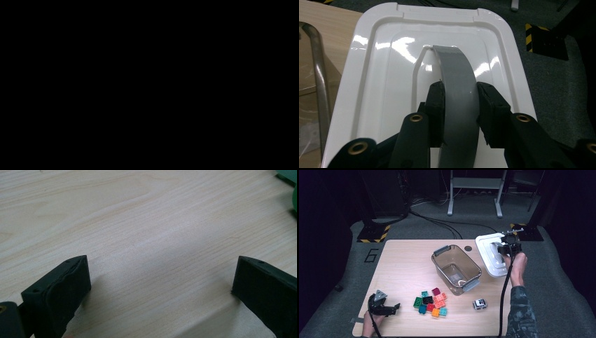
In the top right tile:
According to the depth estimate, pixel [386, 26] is 16.7 centimetres from the camera.
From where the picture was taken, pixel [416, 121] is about 6.7 centimetres away.
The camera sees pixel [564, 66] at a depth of 122.5 centimetres.
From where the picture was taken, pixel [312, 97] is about 28.9 centimetres away.
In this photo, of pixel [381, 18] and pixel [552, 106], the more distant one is pixel [552, 106].
